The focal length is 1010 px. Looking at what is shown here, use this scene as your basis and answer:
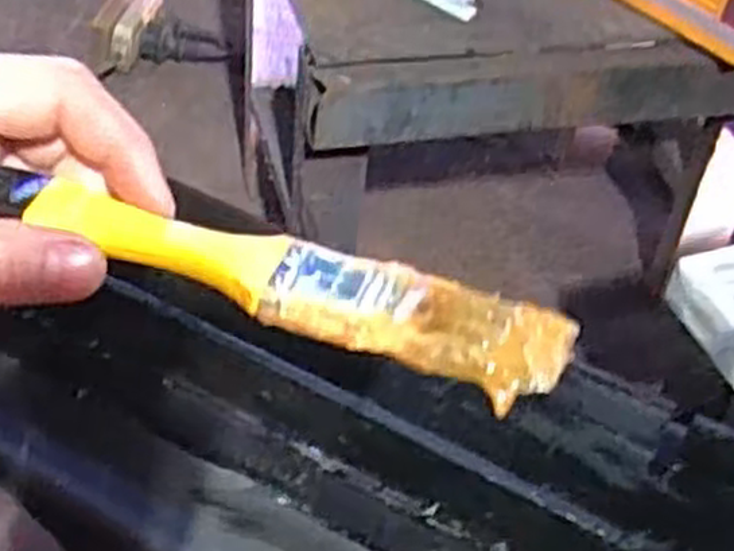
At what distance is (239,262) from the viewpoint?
0.843 feet

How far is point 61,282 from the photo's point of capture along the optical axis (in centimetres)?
25.7

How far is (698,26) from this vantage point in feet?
2.279

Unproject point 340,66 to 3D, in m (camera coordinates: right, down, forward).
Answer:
(-0.017, -0.131, 0.637)

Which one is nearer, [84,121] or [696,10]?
[84,121]

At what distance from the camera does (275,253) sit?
257 mm

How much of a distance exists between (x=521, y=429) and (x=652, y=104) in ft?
1.144

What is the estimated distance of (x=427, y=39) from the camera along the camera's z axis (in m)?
0.670

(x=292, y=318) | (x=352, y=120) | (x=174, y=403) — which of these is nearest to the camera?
(x=292, y=318)

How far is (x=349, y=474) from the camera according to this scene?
456 mm

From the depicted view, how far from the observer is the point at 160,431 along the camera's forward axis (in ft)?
1.573

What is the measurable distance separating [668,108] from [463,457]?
1.364 ft

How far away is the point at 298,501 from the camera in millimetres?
460

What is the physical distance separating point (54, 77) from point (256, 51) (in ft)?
1.955

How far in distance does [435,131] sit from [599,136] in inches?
14.74

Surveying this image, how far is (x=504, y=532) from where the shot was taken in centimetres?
42.8

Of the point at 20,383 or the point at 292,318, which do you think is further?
the point at 20,383

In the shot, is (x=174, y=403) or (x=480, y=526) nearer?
(x=480, y=526)

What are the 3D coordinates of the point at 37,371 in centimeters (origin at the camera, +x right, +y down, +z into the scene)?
(-16.3, 4.7, 49.0)

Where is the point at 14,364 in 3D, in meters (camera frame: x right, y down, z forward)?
(-0.175, 0.044, 0.492)

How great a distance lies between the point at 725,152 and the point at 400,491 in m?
0.485

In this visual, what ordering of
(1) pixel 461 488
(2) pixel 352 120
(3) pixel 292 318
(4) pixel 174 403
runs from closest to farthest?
1. (3) pixel 292 318
2. (1) pixel 461 488
3. (4) pixel 174 403
4. (2) pixel 352 120

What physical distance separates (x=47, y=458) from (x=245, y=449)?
9.0 cm
